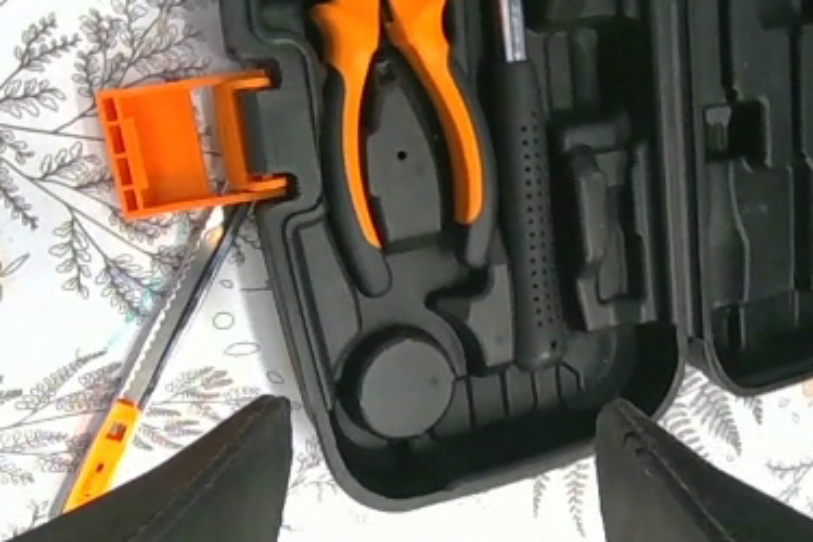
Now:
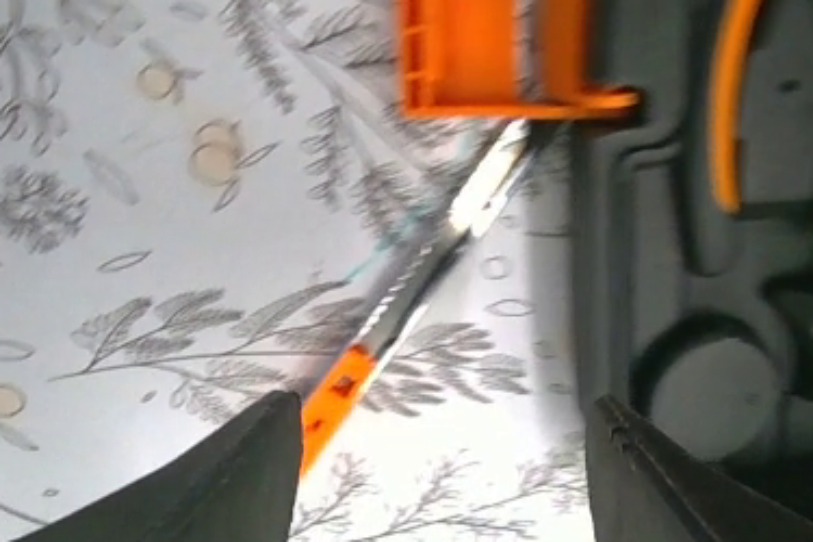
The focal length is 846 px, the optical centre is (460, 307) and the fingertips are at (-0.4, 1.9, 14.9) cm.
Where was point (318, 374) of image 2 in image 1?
[95, 428]
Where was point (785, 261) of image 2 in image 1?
[441, 277]
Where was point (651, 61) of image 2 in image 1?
[289, 154]
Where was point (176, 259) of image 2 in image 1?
out of view
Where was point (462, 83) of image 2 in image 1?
[166, 188]
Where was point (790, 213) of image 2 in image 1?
[428, 243]
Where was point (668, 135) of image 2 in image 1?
[315, 201]
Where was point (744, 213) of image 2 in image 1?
[391, 248]
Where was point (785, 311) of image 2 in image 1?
[447, 313]
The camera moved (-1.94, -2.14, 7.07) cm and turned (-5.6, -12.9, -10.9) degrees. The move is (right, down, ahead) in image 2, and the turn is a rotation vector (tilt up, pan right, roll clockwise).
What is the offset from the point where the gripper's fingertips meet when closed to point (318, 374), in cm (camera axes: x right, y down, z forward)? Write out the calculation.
Match in image 1: (95, 428)
Lens distortion: small
With the camera's turn undone = (95, 428) rotated by (5.6, 12.9, 10.9) degrees = (297, 291)
Shift in y = 291 - 374 = -83 px
Pixels from centre = 291 - 307 = -16 px
Depth = (focal length * move down - pixels from centre * move ahead) / shift = (846 * (-2.14) - (-16) * 7.07) / (-83) = (-1810.44 - (-113.12)) / (-83) = -1697.32 / (-83) = 20.4 cm
Right of the camera = (x - centre x) * depth / focal length = (318 - 460) * 20.4 / 846 = -3.4 cm
Down from the camera = (y - centre y) * depth / focal length = (374 - 307) * 20.4 / 846 = 1.6 cm
Offset = (right, down, depth) - fingertips = (-3.4, 1.6, 20.4) - (-0.4, 1.9, 14.9) = (-3.0, -0.3, 5.5) cm
Between the fingers? no
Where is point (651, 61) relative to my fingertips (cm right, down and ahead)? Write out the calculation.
Match in image 1: (289, 154)
Lens distortion: small
With the camera's turn undone = (289, 154) rotated by (5.6, 12.9, 10.9) degrees = (519, 58)
Shift in x = 519 - 651 = -132 px
Pixels from centre = 519 - 460 = 59 px
Depth = (focal length * move right - pixels from centre * move ahead) / shift = (846 * (-1.94) - 59 * 7.07) / (-132) = (-1641.24 - 417.13) / (-132) = -2058.37 / (-132) = 15.6 cm
Right of the camera = (x - centre x) * depth / focal length = (651 - 460) * 15.6 / 846 = 3.5 cm
Down from the camera = (y - centre y) * depth / focal length = (61 - 307) * 15.6 / 846 = -4.5 cm
Offset = (right, down, depth) - fingertips = (3.5, -4.5, 15.6) - (-0.4, 1.9, 14.9) = (3.9, -6.4, 0.7) cm
Between the fingers? no
